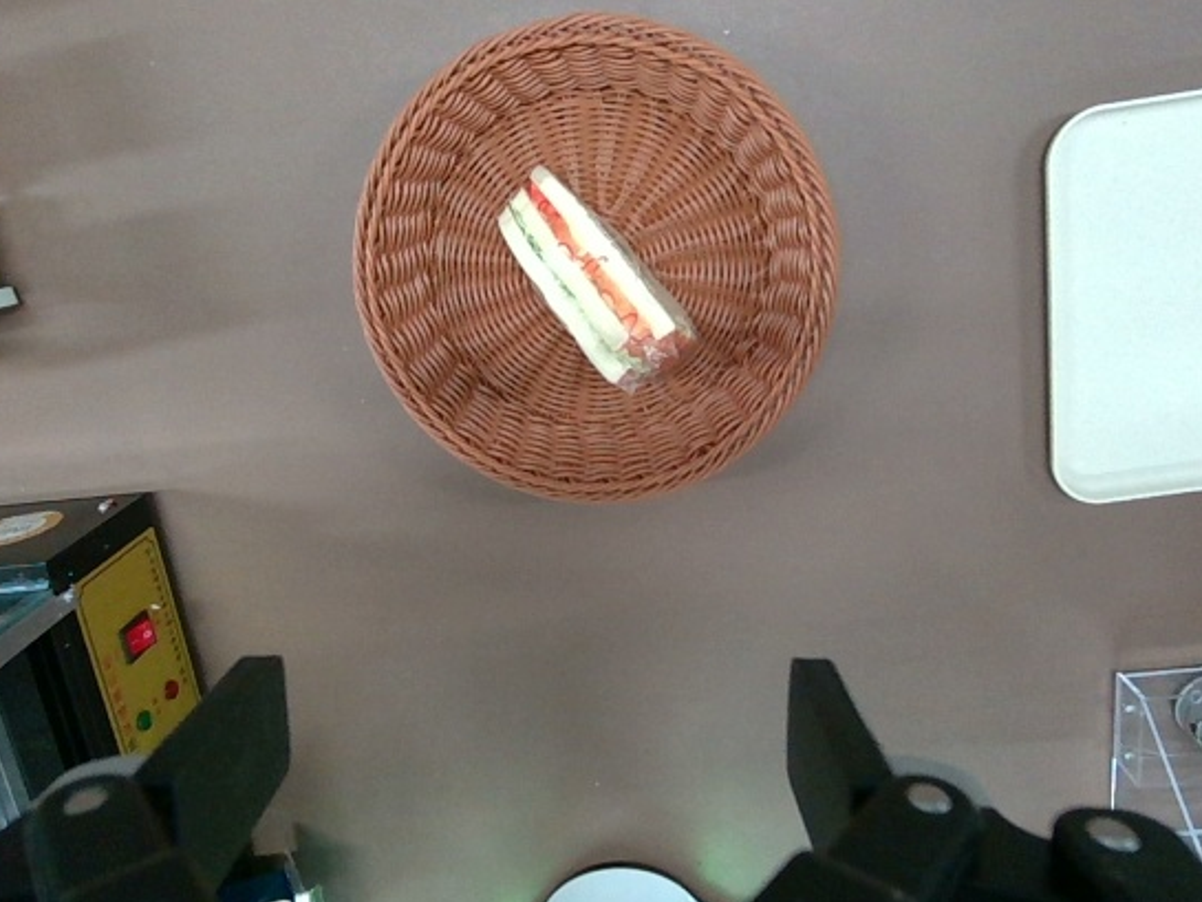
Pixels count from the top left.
will need to grip the sandwich at pixel (592, 283), how wide is it
Answer in cm.
5.4 cm.
From this vantage point, how far off is the sandwich at pixel (592, 283) in cm?
47.3 cm.
